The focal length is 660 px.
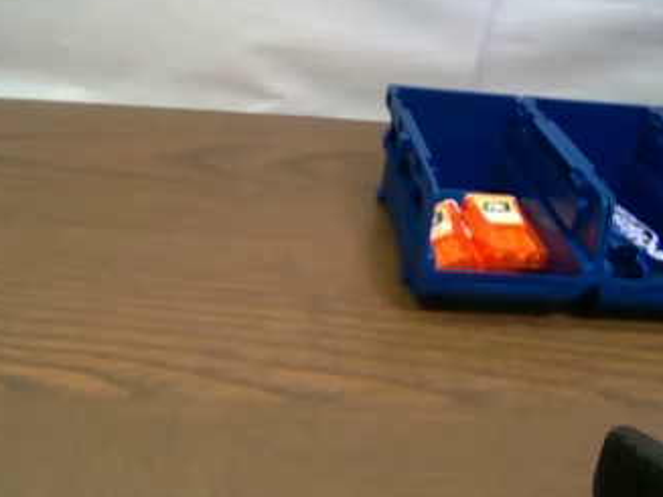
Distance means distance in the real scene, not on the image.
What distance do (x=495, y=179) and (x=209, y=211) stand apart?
0.698 ft

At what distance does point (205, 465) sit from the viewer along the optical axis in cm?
28.7

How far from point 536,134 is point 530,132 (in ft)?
0.04

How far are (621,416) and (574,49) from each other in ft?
1.18

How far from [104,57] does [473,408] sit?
1.379 ft

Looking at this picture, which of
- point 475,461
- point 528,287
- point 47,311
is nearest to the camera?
point 475,461

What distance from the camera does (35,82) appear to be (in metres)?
0.56

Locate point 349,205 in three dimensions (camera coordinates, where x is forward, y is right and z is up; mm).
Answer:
(489, 12, 32)

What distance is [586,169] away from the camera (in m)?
0.39

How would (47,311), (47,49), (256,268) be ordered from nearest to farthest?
(47,311)
(256,268)
(47,49)

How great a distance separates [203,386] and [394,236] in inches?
7.52

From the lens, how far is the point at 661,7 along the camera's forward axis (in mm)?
578

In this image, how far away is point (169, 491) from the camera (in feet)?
0.90

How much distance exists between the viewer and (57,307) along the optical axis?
0.35 m

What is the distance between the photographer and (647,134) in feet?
1.61

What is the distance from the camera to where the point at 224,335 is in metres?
0.35

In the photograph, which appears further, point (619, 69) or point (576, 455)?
point (619, 69)

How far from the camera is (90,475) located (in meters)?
0.27

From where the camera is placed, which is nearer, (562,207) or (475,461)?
(475,461)

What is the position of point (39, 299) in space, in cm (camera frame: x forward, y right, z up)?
(35.7, -16.5, -2.9)

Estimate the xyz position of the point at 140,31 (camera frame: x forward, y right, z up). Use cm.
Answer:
(54.1, -16.3, 18.5)

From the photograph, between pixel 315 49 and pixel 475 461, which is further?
pixel 315 49

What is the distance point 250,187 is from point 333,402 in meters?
0.21
